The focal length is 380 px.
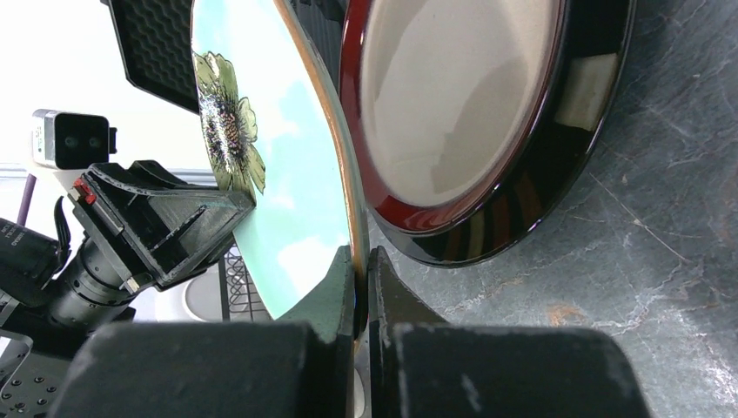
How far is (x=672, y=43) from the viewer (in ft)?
0.43

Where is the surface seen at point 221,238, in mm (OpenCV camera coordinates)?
(-100, 19, 259)

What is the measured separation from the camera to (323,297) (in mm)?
92

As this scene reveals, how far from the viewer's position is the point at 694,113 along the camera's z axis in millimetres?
125

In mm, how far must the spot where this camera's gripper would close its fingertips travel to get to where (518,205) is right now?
70

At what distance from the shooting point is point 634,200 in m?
0.14

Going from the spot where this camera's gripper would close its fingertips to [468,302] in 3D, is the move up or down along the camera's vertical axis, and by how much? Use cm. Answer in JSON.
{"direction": "down", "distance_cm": 3.9}

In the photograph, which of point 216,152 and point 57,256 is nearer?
point 216,152

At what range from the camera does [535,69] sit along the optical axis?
15.0 centimetres

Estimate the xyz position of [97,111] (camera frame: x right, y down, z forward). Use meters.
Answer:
(-0.512, -0.188, 0.706)

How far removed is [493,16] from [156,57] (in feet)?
1.79

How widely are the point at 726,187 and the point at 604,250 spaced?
4.5 cm

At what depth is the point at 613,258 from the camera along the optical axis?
0.488ft

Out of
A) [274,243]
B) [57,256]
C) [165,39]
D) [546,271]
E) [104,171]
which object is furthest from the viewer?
[165,39]

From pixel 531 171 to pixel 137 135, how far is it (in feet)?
2.83

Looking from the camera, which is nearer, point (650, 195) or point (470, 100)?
point (650, 195)

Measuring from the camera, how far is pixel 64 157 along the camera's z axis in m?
0.28

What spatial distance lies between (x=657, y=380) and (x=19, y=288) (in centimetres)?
38.9

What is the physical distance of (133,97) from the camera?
0.69m

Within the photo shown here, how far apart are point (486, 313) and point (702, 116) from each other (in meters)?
0.14

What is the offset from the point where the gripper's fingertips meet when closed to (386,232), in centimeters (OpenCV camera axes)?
(1.5, -0.2, 11.0)

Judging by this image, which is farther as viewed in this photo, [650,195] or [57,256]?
[57,256]

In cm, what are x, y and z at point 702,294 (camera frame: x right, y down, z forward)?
(11.1, 2.8, 12.3)

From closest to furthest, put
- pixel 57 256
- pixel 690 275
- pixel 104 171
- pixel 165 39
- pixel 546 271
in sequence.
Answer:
pixel 690 275
pixel 546 271
pixel 104 171
pixel 57 256
pixel 165 39

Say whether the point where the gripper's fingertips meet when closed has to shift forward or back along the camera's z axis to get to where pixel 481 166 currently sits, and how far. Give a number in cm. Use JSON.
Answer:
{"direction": "forward", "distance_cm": 3.1}

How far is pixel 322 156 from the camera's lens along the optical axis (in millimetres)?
175

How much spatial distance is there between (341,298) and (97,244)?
247 mm
